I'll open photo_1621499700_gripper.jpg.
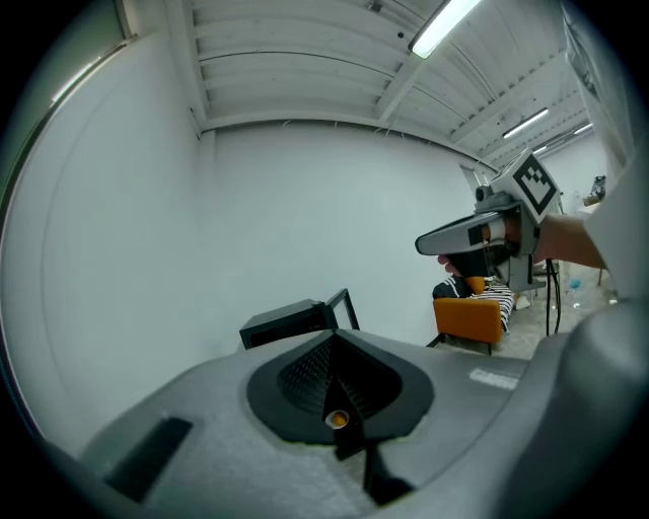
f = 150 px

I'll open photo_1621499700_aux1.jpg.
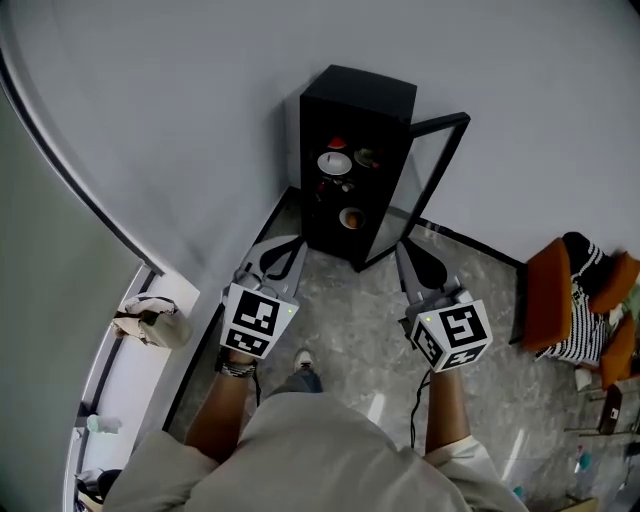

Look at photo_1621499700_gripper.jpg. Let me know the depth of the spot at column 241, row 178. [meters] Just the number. 1.02
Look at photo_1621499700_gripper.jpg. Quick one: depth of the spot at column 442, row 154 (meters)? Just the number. 1.98
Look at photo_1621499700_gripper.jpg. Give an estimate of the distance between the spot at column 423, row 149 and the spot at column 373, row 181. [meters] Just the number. 1.42
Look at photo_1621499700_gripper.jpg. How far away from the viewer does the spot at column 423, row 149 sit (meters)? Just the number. 1.81
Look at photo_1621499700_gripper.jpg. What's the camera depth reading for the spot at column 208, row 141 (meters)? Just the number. 0.94
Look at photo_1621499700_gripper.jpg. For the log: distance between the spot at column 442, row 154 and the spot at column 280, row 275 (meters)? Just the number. 3.17
